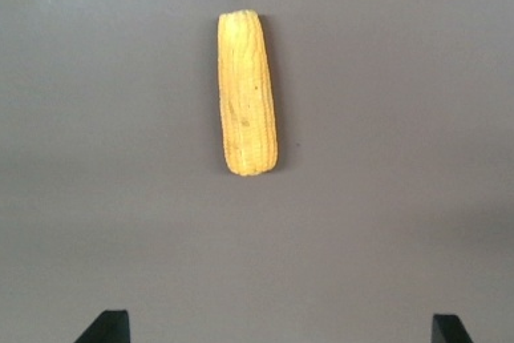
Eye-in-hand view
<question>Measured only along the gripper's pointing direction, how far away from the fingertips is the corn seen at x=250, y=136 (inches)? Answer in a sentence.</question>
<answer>The forward offset of the corn seen at x=250, y=136 from the gripper's fingertips along the tool axis is 12.5 in.</answer>
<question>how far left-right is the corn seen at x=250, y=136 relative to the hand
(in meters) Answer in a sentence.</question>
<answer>I need to move sideways to line up with the corn seen at x=250, y=136, and the move is 0.050 m left.</answer>
